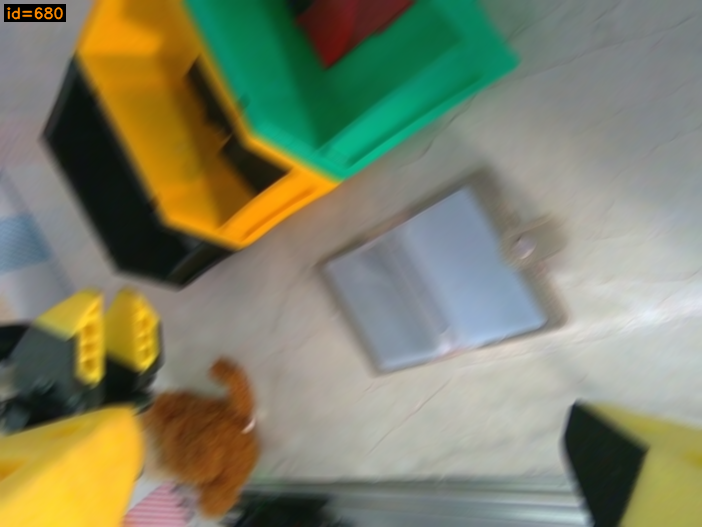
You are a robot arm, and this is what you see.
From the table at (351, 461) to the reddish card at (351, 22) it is 375 mm.
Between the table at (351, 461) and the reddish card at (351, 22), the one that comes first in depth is the reddish card.
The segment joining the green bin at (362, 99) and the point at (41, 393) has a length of 290 mm.
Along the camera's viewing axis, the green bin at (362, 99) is 269 mm out.
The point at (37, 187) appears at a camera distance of 629 mm.
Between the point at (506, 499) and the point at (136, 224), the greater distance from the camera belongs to the point at (136, 224).
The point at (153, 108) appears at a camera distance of 330 mm.
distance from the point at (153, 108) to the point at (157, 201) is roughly 78 mm
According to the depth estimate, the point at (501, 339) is 278 mm from the camera.
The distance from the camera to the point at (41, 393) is 289 mm.
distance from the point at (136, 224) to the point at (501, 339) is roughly 347 mm
